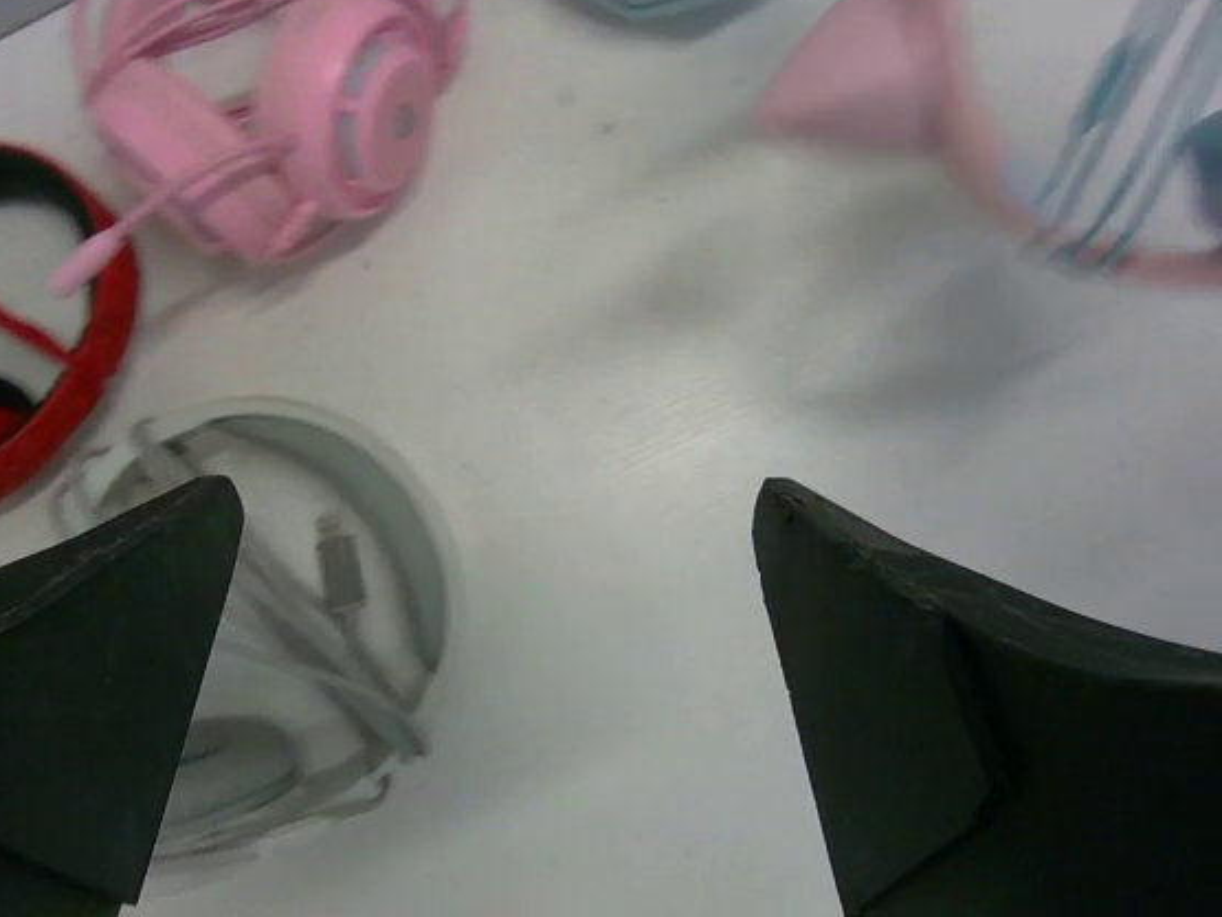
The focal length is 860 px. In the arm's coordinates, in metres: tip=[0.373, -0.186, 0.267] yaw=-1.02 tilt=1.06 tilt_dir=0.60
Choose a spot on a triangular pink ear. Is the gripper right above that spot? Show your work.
Triangular pink ear: pixel (853, 86)
Spot straight below the gripper: (563, 528)
Gap right in the image ~ 0.087 m
Gap up in the image ~ 0.109 m
Image right, in the arm's axes = (cos(yaw), sin(yaw)) = (cos(-1.02), sin(-1.02)) = (0.523, -0.852)
Image up, in the arm's axes = (-sin(yaw), cos(yaw)) = (0.852, 0.523)
Move = gap right * image right + gap up * image up = 0.087 * (0.523, -0.852) + 0.109 * (0.852, 0.523) = (0.138, -0.017) m
New position = tip + move = (0.373, -0.186) + (0.138, -0.017) = (0.511, -0.203) m
Length of the move = sqrt(0.138**2 + (-0.017)**2) = 0.139 m
Lined up (within 0.02 m)? 0.139 >= 0.02, so no
